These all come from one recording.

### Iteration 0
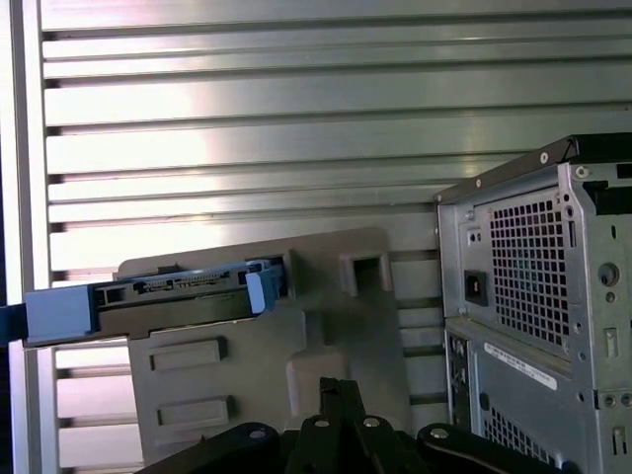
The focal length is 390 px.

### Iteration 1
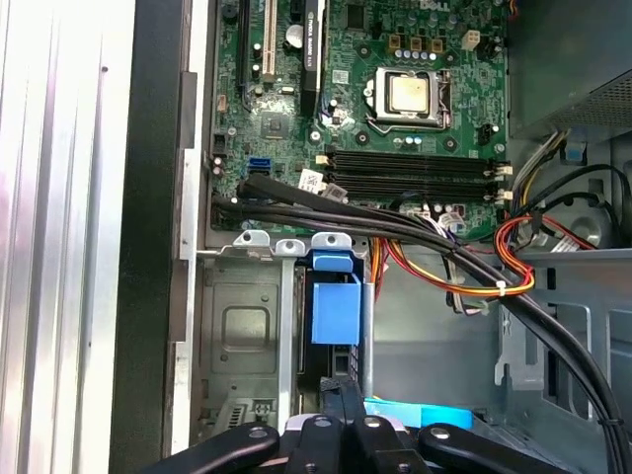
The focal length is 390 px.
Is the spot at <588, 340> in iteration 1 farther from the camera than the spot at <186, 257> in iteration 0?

no

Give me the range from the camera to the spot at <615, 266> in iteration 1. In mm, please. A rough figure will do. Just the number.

221

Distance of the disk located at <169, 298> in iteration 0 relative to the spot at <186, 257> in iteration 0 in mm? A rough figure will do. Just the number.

158

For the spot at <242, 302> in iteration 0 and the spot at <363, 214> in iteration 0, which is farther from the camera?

spot at <363, 214> in iteration 0

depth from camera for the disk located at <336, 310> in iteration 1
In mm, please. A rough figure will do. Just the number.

168

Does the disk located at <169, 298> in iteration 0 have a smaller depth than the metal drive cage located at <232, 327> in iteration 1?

yes

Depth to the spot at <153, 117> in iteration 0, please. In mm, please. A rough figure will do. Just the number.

323

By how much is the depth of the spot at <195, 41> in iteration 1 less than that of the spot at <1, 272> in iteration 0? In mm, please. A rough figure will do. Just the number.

164

